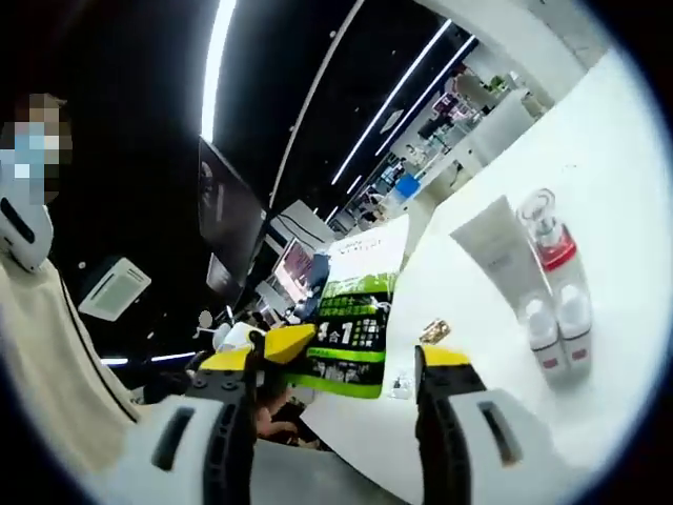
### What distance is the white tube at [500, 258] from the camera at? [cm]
About 15 centimeters.

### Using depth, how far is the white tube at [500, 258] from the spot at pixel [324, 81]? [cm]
About 332 centimeters.

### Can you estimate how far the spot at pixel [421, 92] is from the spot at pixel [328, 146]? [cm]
About 275 centimeters.

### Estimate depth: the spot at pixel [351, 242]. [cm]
About 21 centimeters.

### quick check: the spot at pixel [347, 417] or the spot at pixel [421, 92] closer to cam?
The spot at pixel [347, 417].

